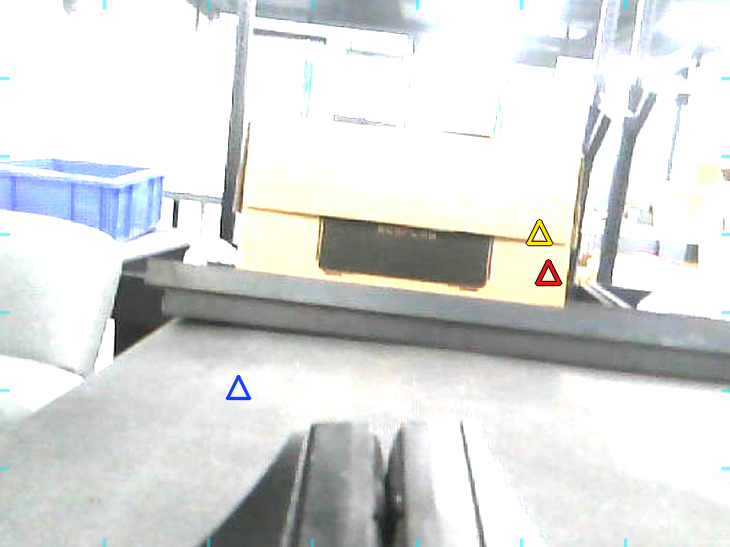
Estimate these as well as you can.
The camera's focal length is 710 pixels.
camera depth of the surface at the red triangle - 940 mm
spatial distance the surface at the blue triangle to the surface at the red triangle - 440 mm
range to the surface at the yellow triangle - 931 mm
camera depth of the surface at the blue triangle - 733 mm
